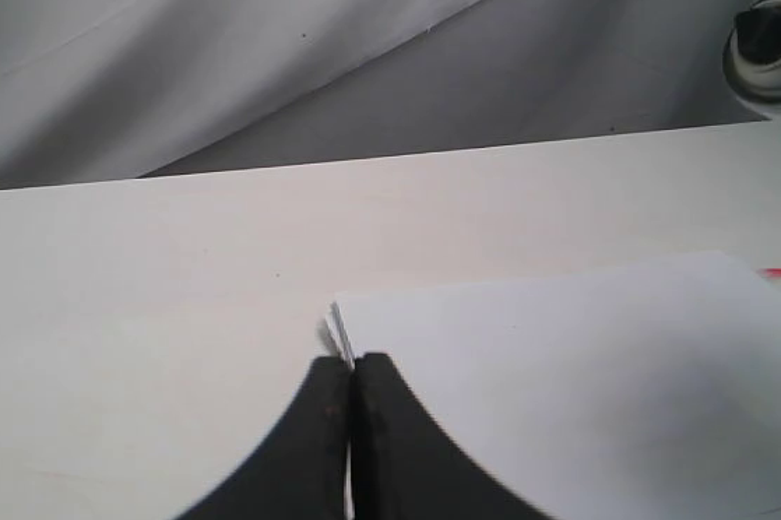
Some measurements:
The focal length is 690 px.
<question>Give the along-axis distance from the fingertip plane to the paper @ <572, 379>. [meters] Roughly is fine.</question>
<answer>In the pointing direction, the distance still to close between the jaws and the paper @ <572, 379> is 0.26 m.</answer>
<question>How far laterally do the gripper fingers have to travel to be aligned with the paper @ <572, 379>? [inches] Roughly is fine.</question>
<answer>The lateral offset of the paper @ <572, 379> from the gripper fingertips is 5 in to the right.</answer>
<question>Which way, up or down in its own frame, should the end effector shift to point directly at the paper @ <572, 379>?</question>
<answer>In the gripper's own frame, pointing straight at the paper @ <572, 379> requires the gripper to move down.</answer>
